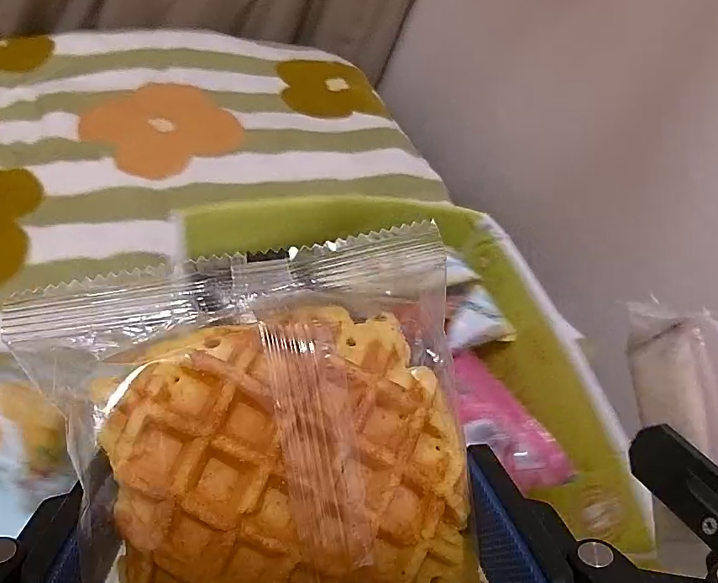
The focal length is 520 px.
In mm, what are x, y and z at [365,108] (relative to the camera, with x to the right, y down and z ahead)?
(22, -420, 1142)

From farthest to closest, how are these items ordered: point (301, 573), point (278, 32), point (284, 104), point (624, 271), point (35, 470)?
point (278, 32), point (284, 104), point (624, 271), point (35, 470), point (301, 573)

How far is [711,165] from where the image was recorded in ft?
2.382

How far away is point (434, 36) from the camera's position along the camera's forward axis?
128.1 cm

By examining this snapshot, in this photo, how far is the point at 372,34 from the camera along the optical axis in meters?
1.389

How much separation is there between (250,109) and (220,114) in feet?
0.235

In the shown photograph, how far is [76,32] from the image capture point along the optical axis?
42.11 inches

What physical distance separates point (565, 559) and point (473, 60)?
1.291m

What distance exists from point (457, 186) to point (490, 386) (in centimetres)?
99.8

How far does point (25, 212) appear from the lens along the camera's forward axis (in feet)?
2.196

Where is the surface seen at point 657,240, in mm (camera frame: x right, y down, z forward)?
(554, -98, 838)

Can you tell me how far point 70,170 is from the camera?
2.479 ft

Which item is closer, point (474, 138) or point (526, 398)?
point (526, 398)

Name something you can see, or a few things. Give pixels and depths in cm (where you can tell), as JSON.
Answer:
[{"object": "green box", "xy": [543, 339], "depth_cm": 38.8}, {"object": "clear waffle pack", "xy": [283, 499]}, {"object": "pale pack", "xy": [690, 373]}]

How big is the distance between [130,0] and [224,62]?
0.326 meters

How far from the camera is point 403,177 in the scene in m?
0.998

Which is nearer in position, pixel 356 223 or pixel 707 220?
pixel 356 223

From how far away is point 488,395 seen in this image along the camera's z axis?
1.101 ft
